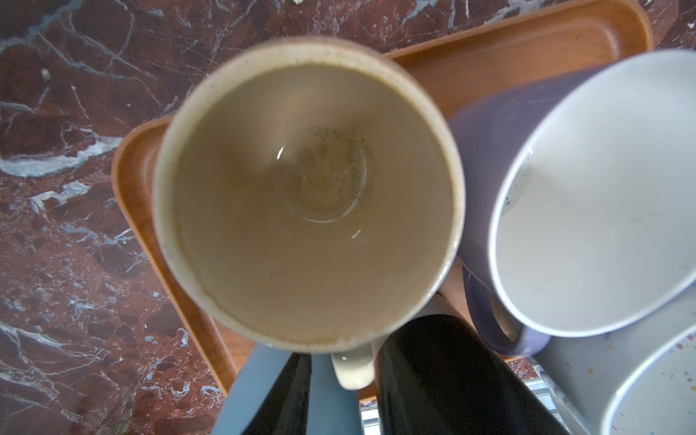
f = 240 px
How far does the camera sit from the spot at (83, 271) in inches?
6.4 in
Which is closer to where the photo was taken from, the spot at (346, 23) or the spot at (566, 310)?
The spot at (566, 310)
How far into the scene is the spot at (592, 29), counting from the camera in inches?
5.5 in
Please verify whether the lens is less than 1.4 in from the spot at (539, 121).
No
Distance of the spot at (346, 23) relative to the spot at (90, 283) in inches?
8.9 in
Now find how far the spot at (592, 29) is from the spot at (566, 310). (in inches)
5.9 in
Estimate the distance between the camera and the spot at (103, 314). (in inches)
6.8 in
